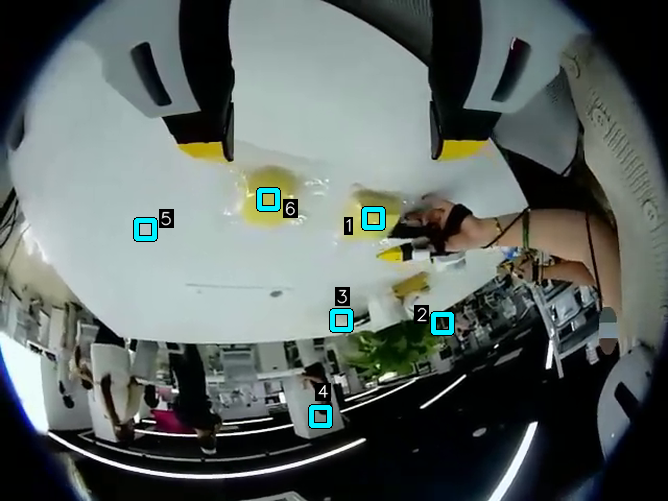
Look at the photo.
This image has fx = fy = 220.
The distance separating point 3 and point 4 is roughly 4.92 m.
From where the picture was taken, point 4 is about 4.30 m away.
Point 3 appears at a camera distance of 1.01 m.
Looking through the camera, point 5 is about 0.27 m away.
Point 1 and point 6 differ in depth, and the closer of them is point 6.
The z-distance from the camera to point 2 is 4.67 m.
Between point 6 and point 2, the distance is 5.46 m.
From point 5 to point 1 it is 0.39 m.
